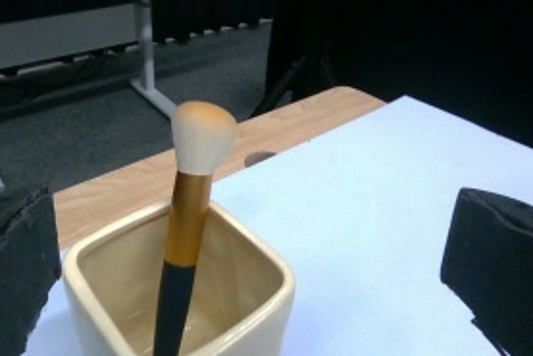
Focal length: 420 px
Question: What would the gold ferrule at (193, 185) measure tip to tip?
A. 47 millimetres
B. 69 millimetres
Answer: A

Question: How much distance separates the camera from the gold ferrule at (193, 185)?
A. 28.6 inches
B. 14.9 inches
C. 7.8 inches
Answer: C

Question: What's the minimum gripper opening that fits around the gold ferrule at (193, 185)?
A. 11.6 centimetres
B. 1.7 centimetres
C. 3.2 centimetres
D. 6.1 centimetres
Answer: B

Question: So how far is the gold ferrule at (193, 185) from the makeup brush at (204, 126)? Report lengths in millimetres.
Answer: 28 millimetres

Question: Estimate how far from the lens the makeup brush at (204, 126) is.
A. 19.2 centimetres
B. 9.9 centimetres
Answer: A

